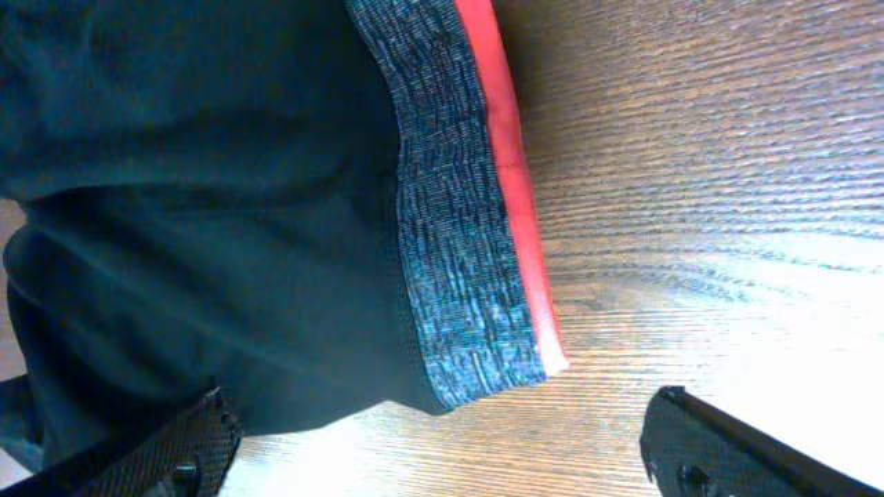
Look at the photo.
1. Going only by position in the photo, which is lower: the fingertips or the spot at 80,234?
The fingertips
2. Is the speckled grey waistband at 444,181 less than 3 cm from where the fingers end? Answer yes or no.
No
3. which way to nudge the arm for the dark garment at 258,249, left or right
left
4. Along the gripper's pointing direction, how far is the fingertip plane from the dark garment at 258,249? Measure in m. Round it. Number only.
0.10
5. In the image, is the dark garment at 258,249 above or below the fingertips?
Above
